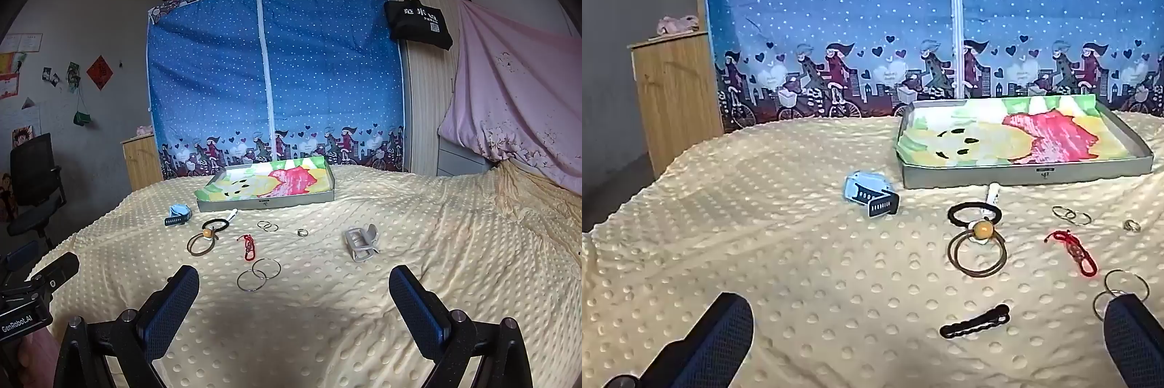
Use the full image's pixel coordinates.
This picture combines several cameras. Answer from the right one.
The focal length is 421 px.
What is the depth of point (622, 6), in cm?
182.8
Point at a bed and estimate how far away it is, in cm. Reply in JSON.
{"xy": [813, 384], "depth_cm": 25.0}
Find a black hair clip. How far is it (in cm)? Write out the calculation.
Location: (976, 323)
Opposite edges: (941, 337), (1009, 311)
Size in pixels = √((1009 - 941)² + (337 - 311)²) = 73 px
Physical size ≈ 5.7 cm
Distance from the camera = focal length × physical size / size in pixels = 421 × 5.7 / 73 = 32.9 cm
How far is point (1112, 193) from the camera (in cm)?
50.0
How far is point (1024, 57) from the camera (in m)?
1.14
